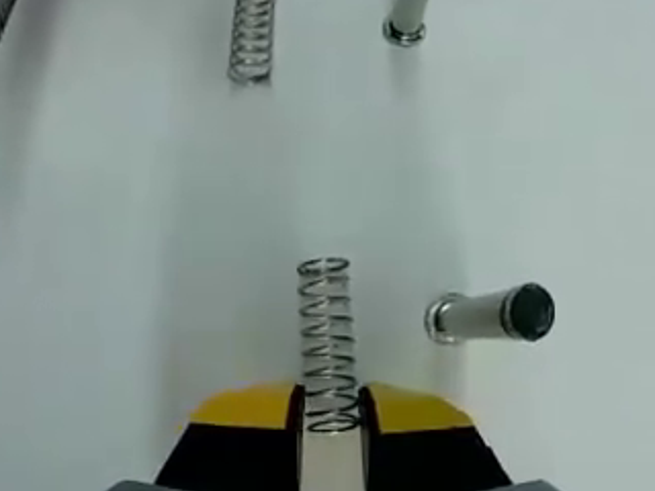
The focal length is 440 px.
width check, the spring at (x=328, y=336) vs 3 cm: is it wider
No.
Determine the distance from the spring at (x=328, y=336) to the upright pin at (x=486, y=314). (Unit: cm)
5.5 cm.
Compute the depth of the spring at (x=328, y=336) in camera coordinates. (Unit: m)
0.131 m.
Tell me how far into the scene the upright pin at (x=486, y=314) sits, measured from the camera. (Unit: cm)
9.0 cm.
